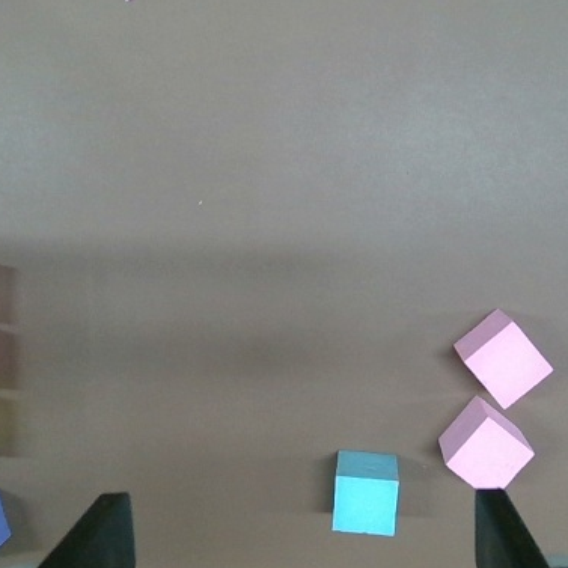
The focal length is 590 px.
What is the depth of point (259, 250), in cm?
58.5
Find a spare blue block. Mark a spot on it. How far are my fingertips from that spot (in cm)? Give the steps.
Where the fingertips would meet: pixel (305, 498), depth ≈ 16.4 cm
Spare blue block: pixel (365, 491), depth ≈ 56.3 cm
Forward = object depth − fingertip depth = 56.3 − 16.4 = 39.9 cm
Right of the fingertips ≈ 3.1 cm
Down from the fingertips ≈ 14.0 cm
Total distance = √(forward² + right² + down²) = √(39.9² + 3.1² + 14.0²) = 42.4 cm
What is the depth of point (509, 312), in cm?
58.7
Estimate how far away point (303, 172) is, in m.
0.571
